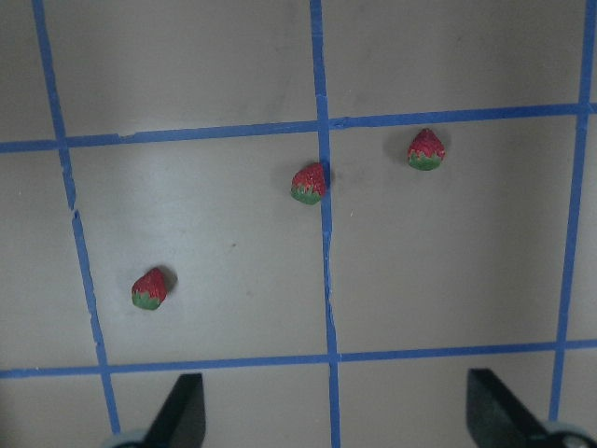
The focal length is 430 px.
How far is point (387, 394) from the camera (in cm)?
46.9
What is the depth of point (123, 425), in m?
0.480
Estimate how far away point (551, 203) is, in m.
0.414
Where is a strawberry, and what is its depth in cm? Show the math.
Pixel: (425, 151)
Opposite edges: (411, 166), (438, 139)
Apparent span = √((438 - 411)² + (166 - 139)²) = 38 px
Real span ≈ 3.2 cm
Depth = focal length × real span / apparent span = 430 × 3.2 / 38 = 36.2 cm
